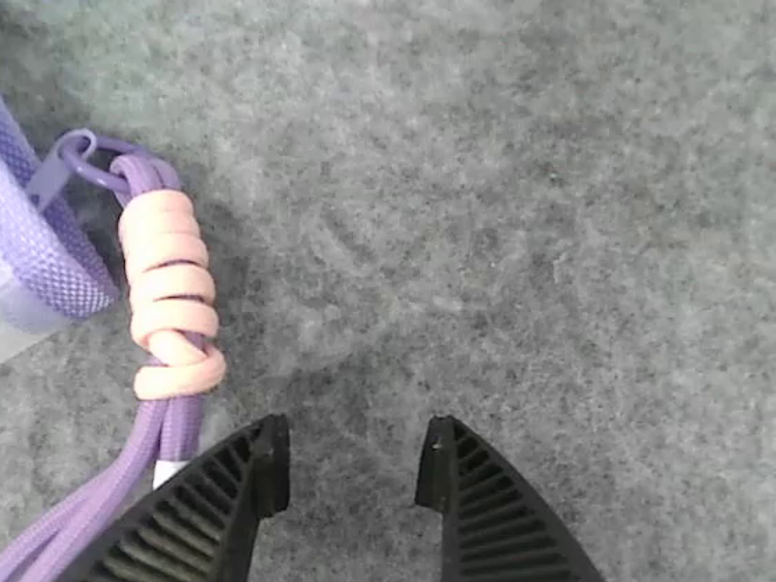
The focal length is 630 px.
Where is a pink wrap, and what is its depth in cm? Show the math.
Location: (174, 301)
Opposite edges: (162, 191), (181, 394)
Apparent size = sqrt((181 - 162)^2 + (394 - 191)^2) = 204 px
Real size ≈ 4.0 cm
Distance from the camera = focal length * real size / apparent size = 630 * 4.0 / 204 = 12.4 cm
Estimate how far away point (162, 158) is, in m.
0.141
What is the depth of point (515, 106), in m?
0.146
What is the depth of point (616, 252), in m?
0.143
